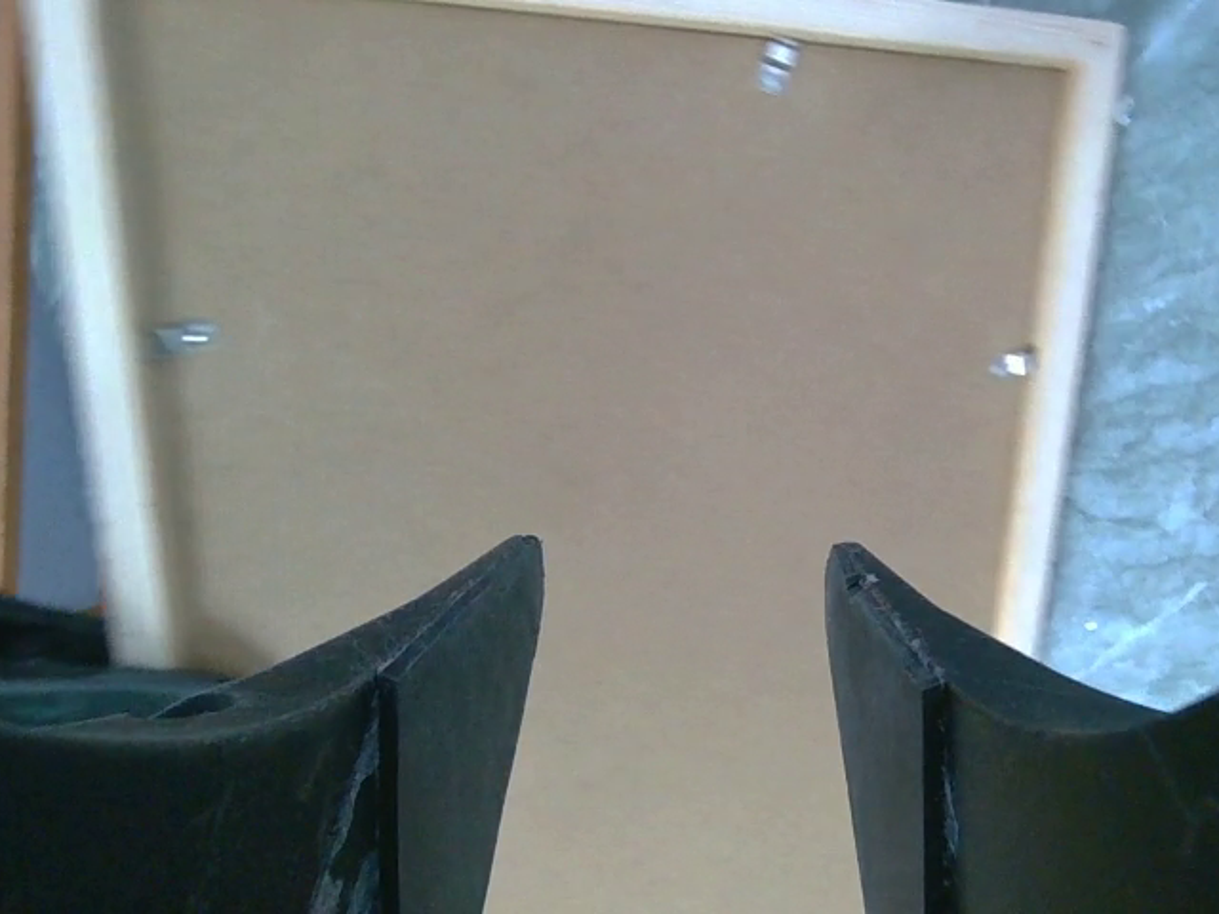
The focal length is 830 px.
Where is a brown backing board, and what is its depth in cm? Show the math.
Location: (619, 296)
Edges: (95, 453), (1062, 460)
Span in pixels = sqrt((1062 - 95)^2 + (460 - 453)^2) = 967 px
True span ≈ 34.7 cm
Distance = focal length * true span / span in pixels = 830 * 34.7 / 967 = 29.8 cm
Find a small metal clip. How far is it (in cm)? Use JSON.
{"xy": [781, 48], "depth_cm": 28.3}
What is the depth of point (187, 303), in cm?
26.0
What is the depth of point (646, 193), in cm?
28.5
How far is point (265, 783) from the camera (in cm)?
5.8
